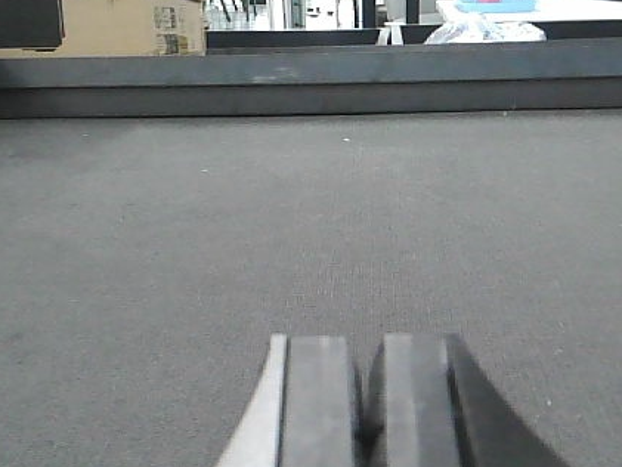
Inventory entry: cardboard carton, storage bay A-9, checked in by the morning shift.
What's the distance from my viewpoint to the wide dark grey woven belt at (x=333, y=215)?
Around 60.2 centimeters.

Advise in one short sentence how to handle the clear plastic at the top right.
Pinch a loose fold of the plastic gently and lift it slowly so it doesn't tear or snag.

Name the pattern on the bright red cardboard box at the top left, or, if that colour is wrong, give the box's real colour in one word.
Brown

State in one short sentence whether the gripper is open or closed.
The gripper is closed or very nearly so, with only a narrow gap between its fingers.

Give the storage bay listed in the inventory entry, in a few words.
Bay A-9

